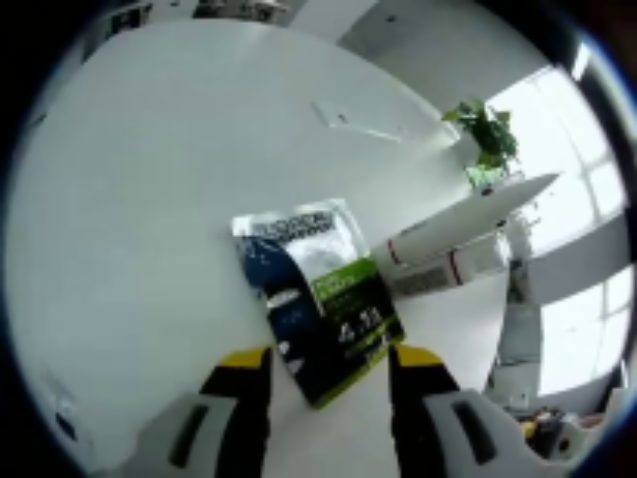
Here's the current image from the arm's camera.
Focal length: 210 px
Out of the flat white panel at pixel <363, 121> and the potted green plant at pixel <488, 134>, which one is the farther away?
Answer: the potted green plant
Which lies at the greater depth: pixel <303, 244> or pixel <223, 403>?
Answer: pixel <303, 244>
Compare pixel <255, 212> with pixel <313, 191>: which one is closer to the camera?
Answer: pixel <255, 212>
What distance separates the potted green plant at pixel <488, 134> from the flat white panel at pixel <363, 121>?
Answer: around 75.9 cm
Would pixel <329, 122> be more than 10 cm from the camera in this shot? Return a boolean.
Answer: true
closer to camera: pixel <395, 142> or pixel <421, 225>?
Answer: pixel <421, 225>
